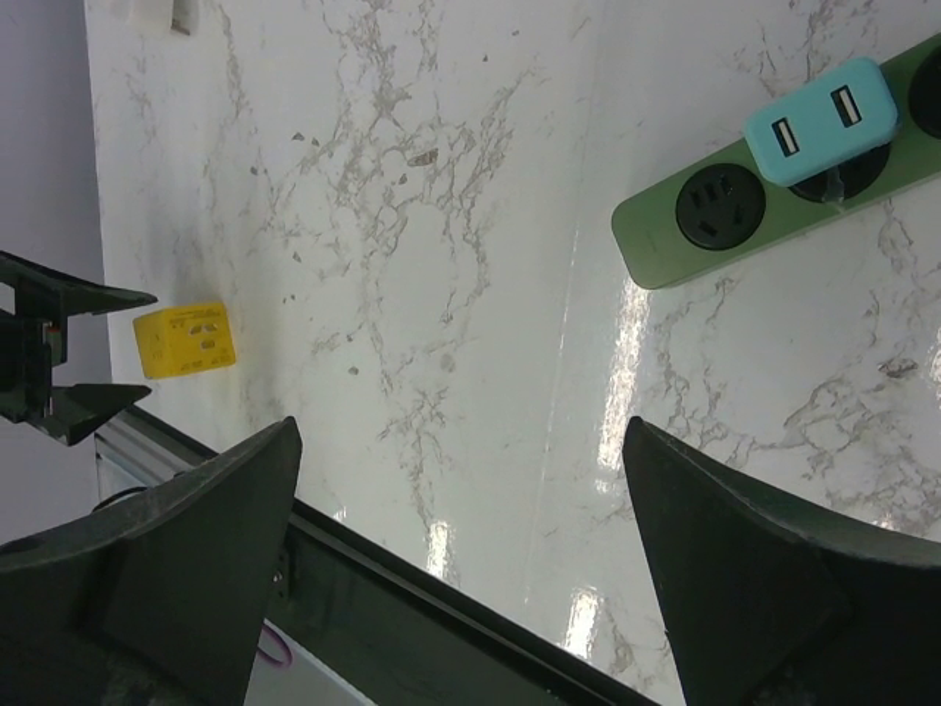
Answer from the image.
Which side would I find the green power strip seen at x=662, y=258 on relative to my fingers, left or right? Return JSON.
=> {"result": "right"}
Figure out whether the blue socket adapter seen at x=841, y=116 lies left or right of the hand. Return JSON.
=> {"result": "right"}
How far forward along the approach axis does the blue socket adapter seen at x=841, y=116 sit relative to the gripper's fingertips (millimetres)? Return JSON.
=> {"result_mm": 93}
